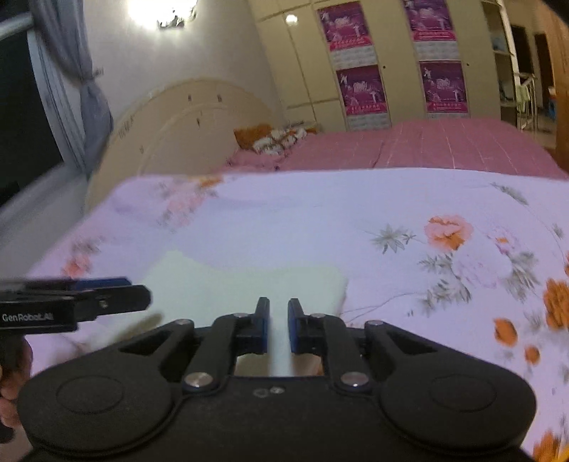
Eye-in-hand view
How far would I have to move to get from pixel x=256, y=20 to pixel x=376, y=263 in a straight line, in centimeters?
265.1cm

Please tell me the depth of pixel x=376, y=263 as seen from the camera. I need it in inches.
9.5in

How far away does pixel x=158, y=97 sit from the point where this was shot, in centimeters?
116.2cm

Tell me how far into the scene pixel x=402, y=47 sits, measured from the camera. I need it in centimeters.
157.6cm

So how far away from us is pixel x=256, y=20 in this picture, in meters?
1.848m

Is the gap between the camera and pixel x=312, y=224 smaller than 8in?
no

